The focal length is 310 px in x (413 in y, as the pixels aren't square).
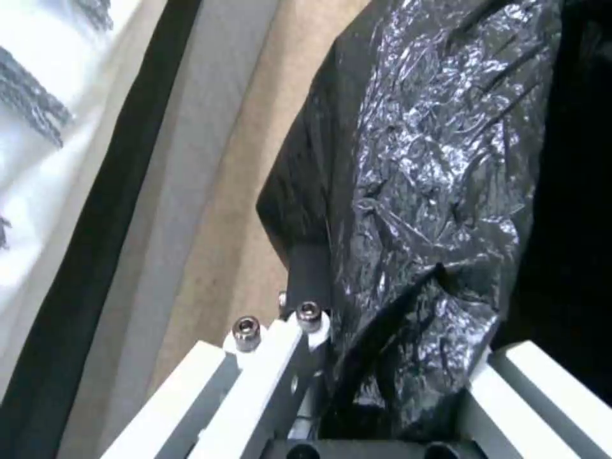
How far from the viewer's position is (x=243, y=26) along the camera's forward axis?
569 millimetres

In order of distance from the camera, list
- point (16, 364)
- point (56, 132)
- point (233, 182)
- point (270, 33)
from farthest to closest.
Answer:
point (270, 33)
point (233, 182)
point (16, 364)
point (56, 132)

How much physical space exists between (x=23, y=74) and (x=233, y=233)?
360 millimetres

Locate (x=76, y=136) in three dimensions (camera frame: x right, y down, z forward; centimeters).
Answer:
(-16.2, -5.0, 21.6)

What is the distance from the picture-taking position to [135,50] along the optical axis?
0.283 meters

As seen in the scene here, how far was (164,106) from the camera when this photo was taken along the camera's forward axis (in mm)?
374

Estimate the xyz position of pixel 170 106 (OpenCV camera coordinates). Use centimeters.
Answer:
(-19.1, -13.1, 43.2)

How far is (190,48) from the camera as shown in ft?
1.460

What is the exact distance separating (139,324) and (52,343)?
7.27 inches

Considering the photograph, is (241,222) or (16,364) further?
(241,222)

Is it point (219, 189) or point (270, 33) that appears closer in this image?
point (219, 189)

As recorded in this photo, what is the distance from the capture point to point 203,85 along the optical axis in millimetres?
493

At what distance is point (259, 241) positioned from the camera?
20.43 inches

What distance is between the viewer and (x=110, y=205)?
307mm

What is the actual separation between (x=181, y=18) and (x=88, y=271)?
10.11 inches

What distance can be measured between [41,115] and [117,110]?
3.76 inches

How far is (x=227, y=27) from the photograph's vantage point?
52.4cm

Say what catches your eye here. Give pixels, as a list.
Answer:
- crinkly black bag (433, 192)
